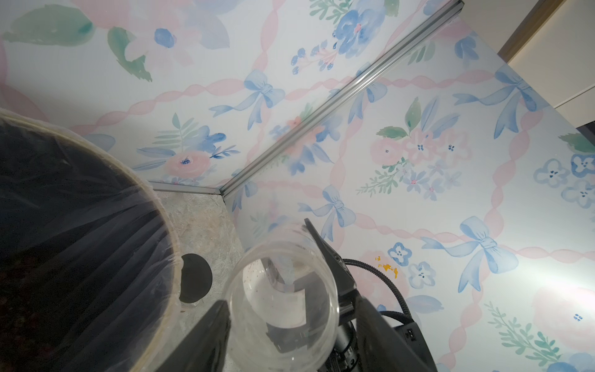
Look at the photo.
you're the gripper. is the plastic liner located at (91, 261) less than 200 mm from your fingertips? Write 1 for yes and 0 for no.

0

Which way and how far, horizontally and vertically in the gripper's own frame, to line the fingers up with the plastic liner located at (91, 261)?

left 248 mm and down 101 mm

